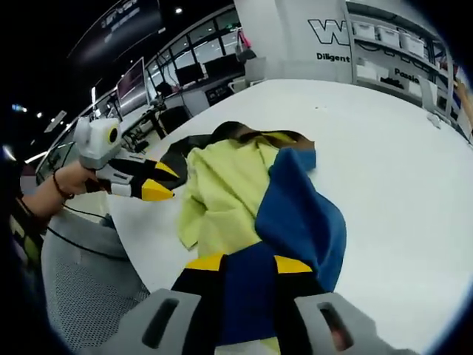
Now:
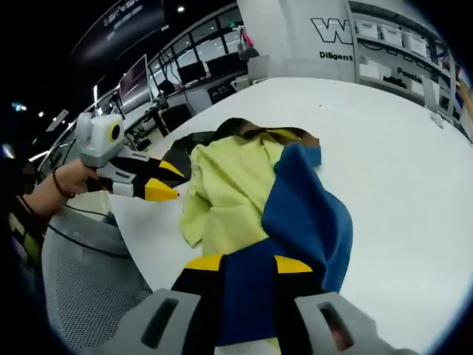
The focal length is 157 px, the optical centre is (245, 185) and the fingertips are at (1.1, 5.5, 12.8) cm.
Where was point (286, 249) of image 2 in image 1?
[279, 252]
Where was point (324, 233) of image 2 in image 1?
[317, 237]
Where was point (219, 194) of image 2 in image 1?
[213, 198]
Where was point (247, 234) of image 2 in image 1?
[240, 238]
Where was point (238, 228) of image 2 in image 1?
[232, 232]
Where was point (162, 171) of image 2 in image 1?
[158, 172]
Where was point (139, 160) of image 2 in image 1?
[136, 161]
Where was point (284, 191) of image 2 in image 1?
[278, 196]
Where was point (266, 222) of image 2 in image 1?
[259, 226]
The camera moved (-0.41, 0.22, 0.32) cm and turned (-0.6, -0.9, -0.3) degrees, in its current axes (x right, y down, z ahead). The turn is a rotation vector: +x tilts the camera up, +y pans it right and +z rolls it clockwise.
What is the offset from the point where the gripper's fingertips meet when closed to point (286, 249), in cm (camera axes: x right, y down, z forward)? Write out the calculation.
Same point in image 1: (279, 252)
Lens distortion: small
Corrected for the turn = (279, 252) rotated by (0.6, 0.9, 0.3) degrees = (281, 250)
Parallax in x = 281 - 286 = -5 px, too small to triangulate
Estimated depth ≈ 13.9 cm
Right of the camera ≈ 3.9 cm
Down from the camera ≈ 6.2 cm
From the fingertips = (right, down, depth) - fingertips = (3.9, 6.2, 13.9) - (1.1, 5.5, 12.8) = (2.8, 0.7, 1.1) cm
Between the fingers? maybe
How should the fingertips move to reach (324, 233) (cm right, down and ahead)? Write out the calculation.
Same point in image 1: (317, 237)
Lens distortion: too large to triangulate
Estimated depth ≈ 13.4 cm
Right of the camera ≈ 7.7 cm
Down from the camera ≈ 4.7 cm
From the fingertips = (right, down, depth) - fingertips = (7.7, 4.7, 13.4) - (1.1, 5.5, 12.8) = (6.6, -0.8, 0.6) cm
Between the fingers? no
